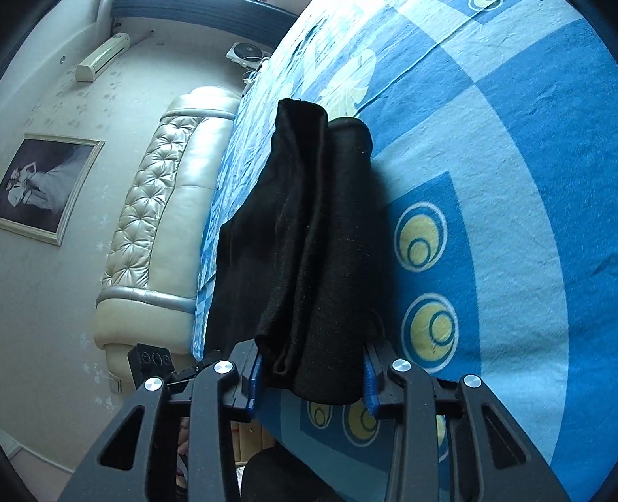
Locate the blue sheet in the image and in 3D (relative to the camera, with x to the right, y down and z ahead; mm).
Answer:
(508, 192), at (84, -26, 75)

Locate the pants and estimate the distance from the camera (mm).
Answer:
(322, 252), 109 mm

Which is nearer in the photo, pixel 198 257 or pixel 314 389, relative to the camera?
pixel 314 389

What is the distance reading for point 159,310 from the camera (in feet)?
3.02

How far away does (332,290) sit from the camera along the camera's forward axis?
99mm

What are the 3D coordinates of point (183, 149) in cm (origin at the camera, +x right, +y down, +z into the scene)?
(-77.6, -63.2, 125.9)

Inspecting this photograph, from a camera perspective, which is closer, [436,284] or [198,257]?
[436,284]

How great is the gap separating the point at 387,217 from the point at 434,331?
7.2cm

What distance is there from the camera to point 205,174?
48.66 inches

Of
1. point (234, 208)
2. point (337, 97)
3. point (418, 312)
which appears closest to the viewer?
point (418, 312)

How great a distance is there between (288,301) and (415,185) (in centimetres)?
9.3

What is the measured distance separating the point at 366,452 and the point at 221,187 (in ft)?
3.74

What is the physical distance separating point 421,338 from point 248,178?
20.72 inches

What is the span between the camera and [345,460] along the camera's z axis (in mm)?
115

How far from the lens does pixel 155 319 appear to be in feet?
2.95

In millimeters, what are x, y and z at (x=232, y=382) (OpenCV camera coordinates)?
(-27, 46, 73)

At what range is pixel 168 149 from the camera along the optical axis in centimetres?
124.1

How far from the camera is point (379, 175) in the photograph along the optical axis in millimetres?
152

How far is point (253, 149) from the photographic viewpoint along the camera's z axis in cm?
61.2

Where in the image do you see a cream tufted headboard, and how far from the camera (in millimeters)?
[160,216], 1100 millimeters
